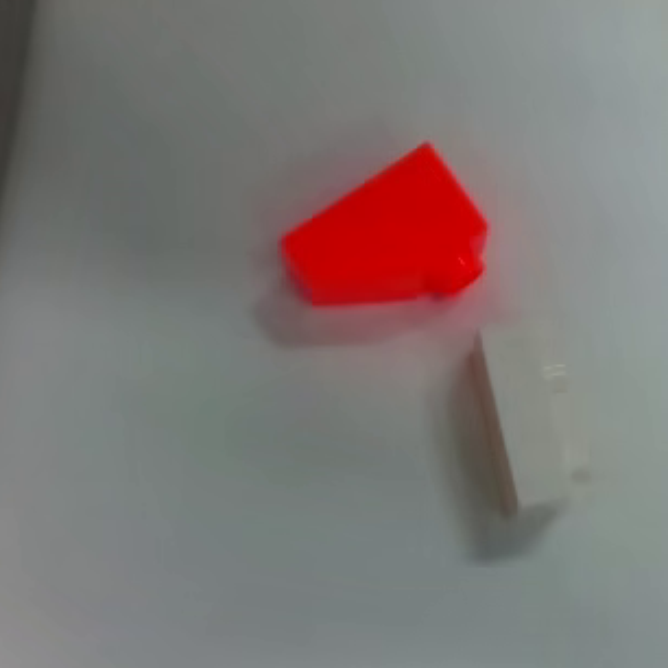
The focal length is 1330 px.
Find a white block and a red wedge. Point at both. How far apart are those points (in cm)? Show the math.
White block: pixel (529, 422), depth ~ 22.1 cm
Red wedge: pixel (387, 230), depth ~ 22.8 cm
Difference in the image plane ~ 4.0 cm
Depth difference = 22.8 - 22.1 = 0.7 cm
Straight-line distance = sqrt(difference in the image plane**2 + depth difference**2) = sqrt(4.0**2 + 0.7**2) = 4.1 cm
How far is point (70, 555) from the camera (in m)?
0.232
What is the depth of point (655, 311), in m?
0.238
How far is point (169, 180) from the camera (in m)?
0.245
